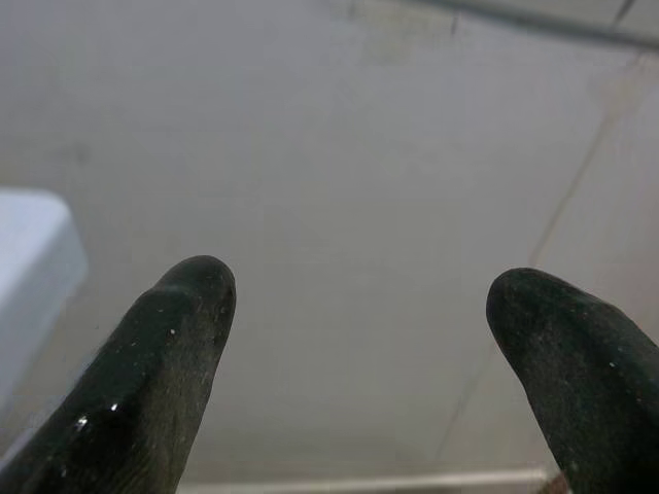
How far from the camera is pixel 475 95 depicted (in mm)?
370

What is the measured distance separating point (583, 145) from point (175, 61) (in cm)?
38.6

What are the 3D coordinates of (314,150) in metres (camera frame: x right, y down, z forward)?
(-0.017, -0.088, 0.384)

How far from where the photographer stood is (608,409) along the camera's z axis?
6.3cm

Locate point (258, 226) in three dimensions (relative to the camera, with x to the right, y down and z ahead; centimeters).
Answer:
(-7.5, -2.0, 42.3)

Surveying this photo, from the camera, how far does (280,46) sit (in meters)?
0.331

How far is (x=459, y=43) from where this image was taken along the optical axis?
0.343m

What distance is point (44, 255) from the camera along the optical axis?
0.758ft

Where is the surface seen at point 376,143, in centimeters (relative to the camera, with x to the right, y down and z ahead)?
(4.0, -9.5, 38.7)

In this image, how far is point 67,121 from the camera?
345mm

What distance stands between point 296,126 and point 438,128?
0.130 meters

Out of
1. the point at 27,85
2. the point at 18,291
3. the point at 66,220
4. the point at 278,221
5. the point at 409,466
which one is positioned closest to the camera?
the point at 18,291

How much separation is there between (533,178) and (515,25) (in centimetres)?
15.5

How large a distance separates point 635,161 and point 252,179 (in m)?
0.394

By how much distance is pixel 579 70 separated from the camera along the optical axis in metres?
0.367

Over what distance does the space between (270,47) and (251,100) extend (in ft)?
0.147

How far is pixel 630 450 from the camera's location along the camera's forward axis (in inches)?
2.34

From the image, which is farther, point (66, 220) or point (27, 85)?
point (27, 85)

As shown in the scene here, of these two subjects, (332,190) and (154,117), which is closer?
(154,117)

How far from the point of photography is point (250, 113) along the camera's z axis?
14.14 inches

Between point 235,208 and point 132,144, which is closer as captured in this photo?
point 132,144

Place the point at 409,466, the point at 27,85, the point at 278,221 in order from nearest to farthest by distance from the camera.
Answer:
the point at 27,85, the point at 278,221, the point at 409,466
